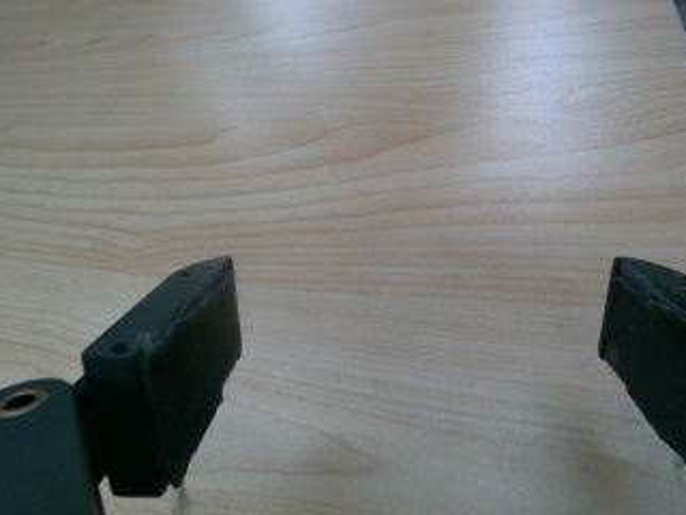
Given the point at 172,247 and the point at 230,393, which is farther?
the point at 172,247

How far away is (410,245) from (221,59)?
180mm

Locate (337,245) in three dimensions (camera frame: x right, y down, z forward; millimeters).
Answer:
(-1, -4, 161)

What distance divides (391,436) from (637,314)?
0.217 ft

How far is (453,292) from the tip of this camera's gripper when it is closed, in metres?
0.03

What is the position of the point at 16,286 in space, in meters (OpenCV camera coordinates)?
(-0.122, 0.011, 0.183)

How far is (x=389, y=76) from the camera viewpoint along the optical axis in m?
0.22

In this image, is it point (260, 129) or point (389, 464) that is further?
point (260, 129)

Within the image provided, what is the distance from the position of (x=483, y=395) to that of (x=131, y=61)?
281 mm

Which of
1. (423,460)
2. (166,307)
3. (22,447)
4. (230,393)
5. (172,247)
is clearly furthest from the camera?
(172,247)

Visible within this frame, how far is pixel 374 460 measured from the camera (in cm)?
11.5

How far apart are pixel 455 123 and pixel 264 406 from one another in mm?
132

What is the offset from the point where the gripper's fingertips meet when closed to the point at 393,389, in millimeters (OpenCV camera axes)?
(-5, 27, 14)

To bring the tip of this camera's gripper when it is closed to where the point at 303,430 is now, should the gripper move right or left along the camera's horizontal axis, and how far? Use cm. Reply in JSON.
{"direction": "left", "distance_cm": 2.9}

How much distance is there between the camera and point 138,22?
1.070ft

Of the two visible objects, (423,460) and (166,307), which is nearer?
(166,307)

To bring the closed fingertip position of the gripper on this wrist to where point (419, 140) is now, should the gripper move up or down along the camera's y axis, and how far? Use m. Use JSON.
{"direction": "up", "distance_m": 0.056}

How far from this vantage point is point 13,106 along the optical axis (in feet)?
0.93

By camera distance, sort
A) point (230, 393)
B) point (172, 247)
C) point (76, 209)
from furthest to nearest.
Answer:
point (76, 209)
point (172, 247)
point (230, 393)

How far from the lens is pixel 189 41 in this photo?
0.29 metres

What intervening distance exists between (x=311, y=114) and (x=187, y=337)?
0.520ft

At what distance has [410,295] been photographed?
142mm

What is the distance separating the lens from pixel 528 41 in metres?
0.21

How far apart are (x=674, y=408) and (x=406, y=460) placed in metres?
0.06

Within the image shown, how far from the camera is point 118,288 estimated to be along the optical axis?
17.1 centimetres

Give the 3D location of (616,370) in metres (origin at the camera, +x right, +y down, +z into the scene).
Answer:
(0.054, 0.022, 0.087)

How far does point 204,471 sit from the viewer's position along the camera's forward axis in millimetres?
123
